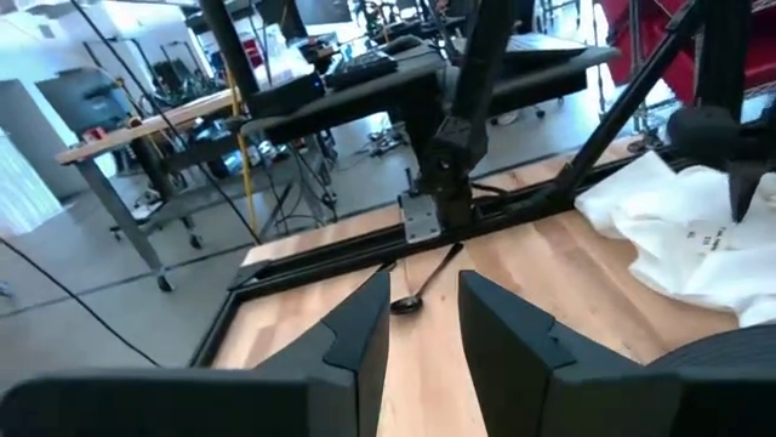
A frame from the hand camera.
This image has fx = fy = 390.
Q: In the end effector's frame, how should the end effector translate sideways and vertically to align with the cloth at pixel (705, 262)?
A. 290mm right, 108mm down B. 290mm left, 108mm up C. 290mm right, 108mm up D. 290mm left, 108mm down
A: A
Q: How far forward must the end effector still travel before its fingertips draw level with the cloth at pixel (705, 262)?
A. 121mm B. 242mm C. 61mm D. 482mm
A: B
